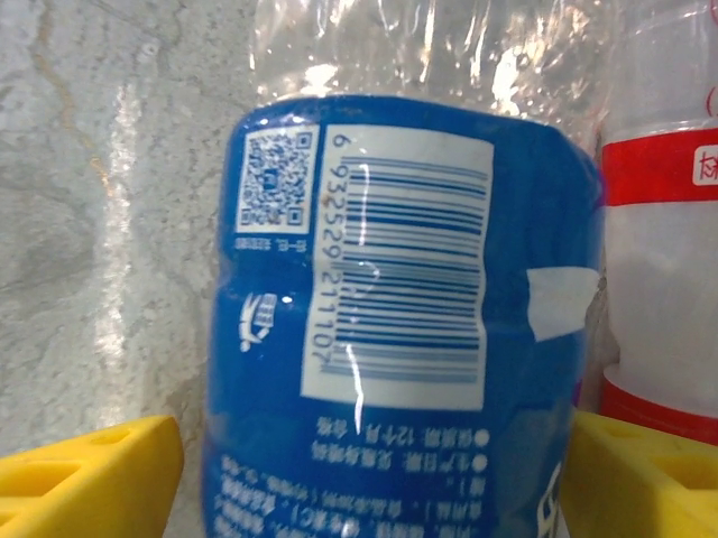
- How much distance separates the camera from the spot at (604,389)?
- 4.3 in
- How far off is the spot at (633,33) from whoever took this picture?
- 3.6 in
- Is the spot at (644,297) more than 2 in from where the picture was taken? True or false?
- True
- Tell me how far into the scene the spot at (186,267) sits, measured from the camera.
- 4.2 in
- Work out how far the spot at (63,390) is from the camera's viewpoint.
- 4.1 in
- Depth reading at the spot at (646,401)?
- 3.8 in
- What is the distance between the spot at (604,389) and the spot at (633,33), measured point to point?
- 3.2 in
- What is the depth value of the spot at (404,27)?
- 4.4 in
